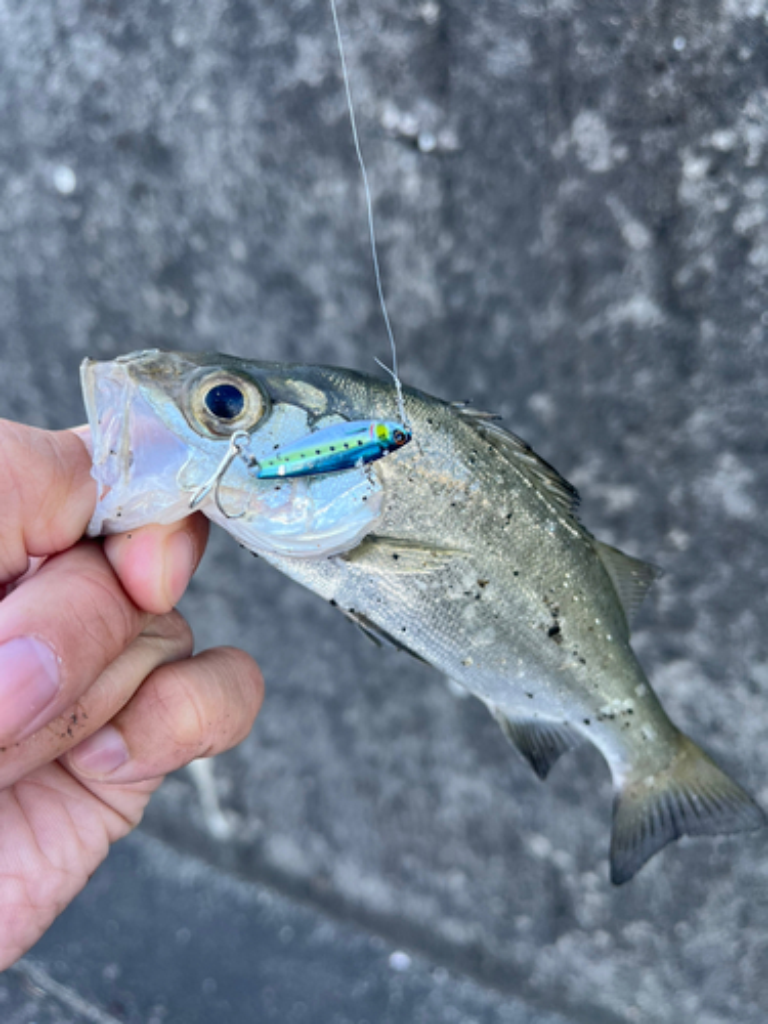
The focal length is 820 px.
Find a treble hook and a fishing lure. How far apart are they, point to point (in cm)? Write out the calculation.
Treble hook: at (220, 472), depth ≈ 14.7 cm
Fishing lure: at (310, 455), depth ≈ 14.9 cm
Gap in the image plane ≈ 1.6 cm
Depth gap = 14.9 − 14.7 = 0.2 cm
Straight-line distance = √(gap in the image plane² + depth gap²) = √(1.6² + 0.2²) = 1.6 cm
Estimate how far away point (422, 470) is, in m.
0.16
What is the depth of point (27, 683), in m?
0.14
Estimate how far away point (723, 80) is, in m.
0.20
